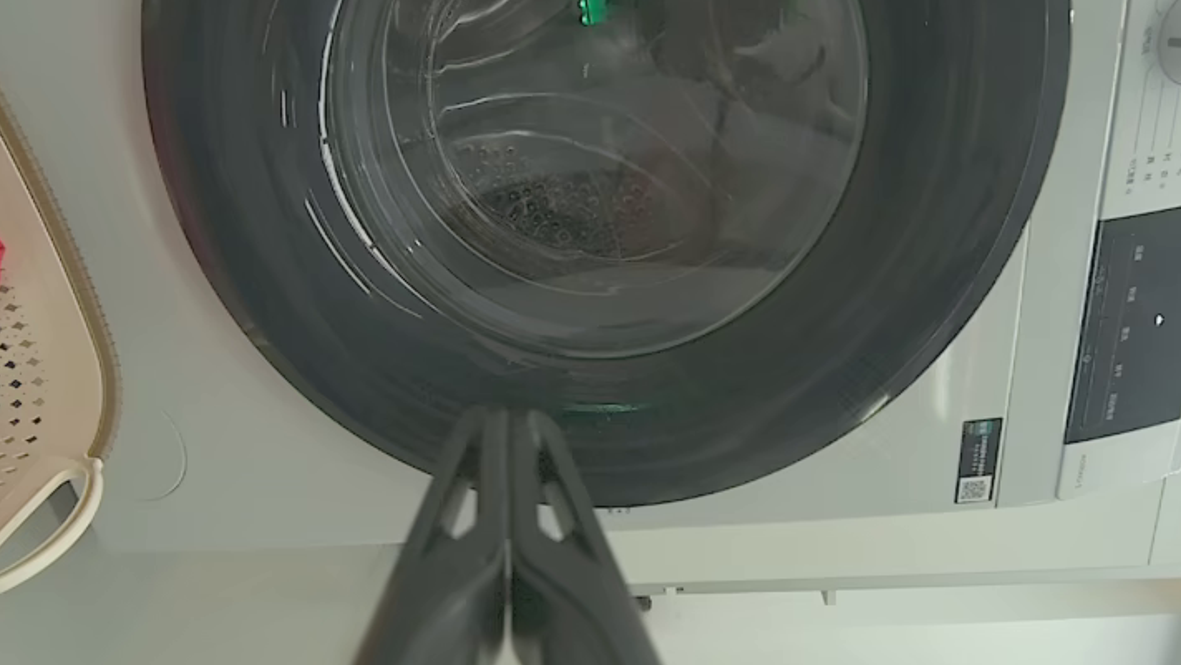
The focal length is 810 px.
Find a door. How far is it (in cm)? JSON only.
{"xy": [604, 100], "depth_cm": 48.6}
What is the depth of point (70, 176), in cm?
47.5
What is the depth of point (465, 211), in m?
0.511
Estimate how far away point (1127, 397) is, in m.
0.465
